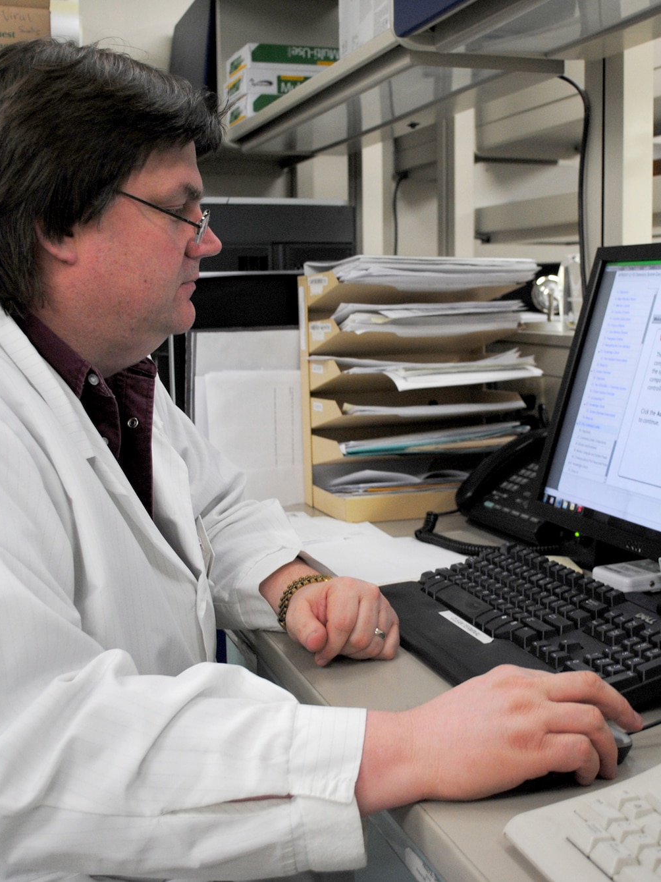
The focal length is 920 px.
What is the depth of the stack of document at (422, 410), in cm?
151.1
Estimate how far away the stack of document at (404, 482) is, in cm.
152.2
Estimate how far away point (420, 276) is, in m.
1.492
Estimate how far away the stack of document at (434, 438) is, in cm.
151.5
